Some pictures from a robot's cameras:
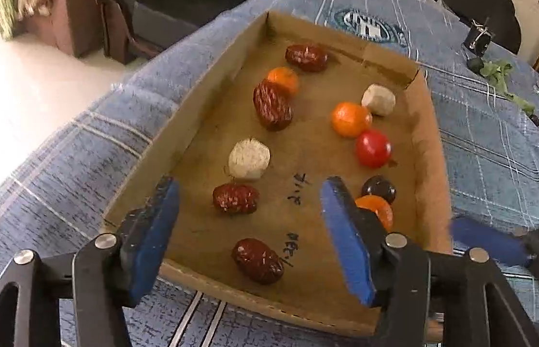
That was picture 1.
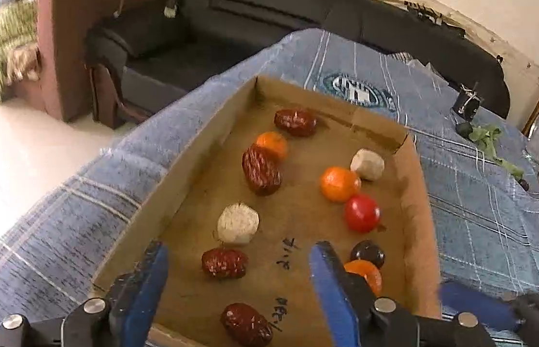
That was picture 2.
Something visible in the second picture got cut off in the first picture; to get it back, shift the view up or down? up
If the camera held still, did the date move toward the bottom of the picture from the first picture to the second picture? yes
